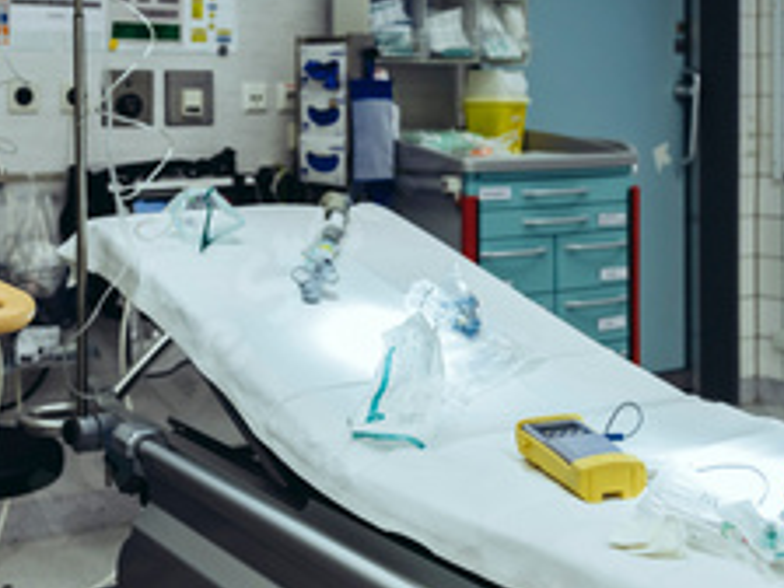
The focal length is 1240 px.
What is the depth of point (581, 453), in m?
1.414
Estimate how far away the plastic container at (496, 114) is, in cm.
381.1
